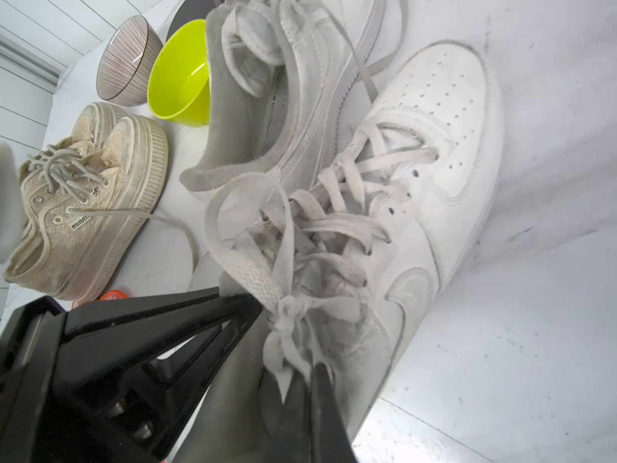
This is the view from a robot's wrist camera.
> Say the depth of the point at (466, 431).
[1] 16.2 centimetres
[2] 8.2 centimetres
1
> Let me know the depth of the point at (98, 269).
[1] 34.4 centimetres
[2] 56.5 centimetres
1
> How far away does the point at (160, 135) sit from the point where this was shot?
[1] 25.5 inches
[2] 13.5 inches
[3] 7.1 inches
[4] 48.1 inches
2
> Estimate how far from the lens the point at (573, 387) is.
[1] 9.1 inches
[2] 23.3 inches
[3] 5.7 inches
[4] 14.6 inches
3
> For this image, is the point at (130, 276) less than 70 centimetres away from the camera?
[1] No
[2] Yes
2
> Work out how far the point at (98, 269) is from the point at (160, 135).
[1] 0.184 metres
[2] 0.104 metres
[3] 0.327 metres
1
